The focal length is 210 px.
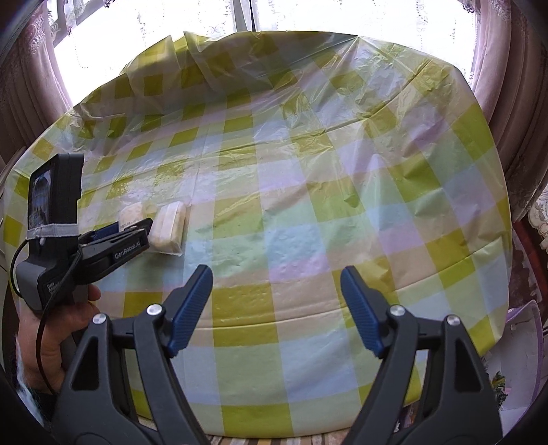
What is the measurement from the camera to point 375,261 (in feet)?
0.597

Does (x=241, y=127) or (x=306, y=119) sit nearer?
(x=306, y=119)

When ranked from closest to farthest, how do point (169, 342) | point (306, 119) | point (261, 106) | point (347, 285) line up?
point (169, 342)
point (347, 285)
point (306, 119)
point (261, 106)

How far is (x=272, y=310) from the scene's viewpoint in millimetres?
167

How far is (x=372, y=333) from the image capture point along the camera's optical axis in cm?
6.6

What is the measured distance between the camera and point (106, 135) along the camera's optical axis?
383mm

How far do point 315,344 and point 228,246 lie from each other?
126 millimetres

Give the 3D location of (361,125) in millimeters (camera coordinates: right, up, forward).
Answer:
(130, 136, 285)

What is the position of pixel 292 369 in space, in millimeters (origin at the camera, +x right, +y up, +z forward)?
(13, -125, 134)

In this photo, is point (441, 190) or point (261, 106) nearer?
point (441, 190)

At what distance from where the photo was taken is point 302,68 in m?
0.386

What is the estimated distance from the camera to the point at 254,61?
0.389 meters

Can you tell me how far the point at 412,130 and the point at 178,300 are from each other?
0.311m

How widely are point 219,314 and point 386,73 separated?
16.13 inches

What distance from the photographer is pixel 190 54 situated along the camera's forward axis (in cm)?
35.7

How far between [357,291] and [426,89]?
0.957 feet

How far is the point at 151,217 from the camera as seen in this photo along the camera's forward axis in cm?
24.5

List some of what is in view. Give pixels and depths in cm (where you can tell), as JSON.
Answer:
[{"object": "cake", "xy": [170, 228], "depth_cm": 20.6}, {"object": "tablecloth", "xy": [308, 192], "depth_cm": 24.4}, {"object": "cookie", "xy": [132, 212], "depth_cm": 22.9}, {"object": "pale purple container", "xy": [524, 342]}]
